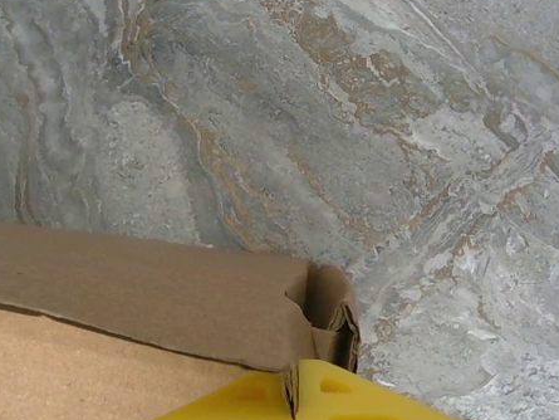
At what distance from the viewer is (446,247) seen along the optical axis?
270 mm

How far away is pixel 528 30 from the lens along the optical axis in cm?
28.3

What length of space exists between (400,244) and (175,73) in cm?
16.7

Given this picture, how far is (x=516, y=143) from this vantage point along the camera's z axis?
0.901 ft

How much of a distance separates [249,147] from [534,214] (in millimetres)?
165

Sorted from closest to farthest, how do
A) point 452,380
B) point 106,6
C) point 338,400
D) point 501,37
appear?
1. point 338,400
2. point 452,380
3. point 501,37
4. point 106,6

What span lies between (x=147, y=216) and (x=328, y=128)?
0.12 m

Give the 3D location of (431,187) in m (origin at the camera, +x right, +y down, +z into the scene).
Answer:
(0.086, -0.012, 0.276)

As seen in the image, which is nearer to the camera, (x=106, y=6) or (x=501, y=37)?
(x=501, y=37)

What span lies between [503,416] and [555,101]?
178mm

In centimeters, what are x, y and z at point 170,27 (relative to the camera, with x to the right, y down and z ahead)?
(-6.7, -11.3, 30.2)

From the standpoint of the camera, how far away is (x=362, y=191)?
279 millimetres

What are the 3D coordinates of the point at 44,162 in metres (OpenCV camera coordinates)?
(-0.141, -0.028, 0.297)

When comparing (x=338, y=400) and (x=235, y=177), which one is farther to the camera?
(x=235, y=177)

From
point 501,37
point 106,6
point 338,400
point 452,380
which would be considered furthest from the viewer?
point 106,6

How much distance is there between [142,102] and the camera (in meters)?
0.30

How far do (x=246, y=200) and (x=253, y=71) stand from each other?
7.9 cm

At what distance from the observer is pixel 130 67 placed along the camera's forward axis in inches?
11.84

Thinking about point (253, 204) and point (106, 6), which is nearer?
point (253, 204)

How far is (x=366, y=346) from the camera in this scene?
0.27 m

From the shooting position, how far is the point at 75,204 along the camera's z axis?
29.2cm

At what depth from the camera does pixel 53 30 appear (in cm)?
30.8

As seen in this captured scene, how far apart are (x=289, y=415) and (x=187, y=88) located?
0.829 ft
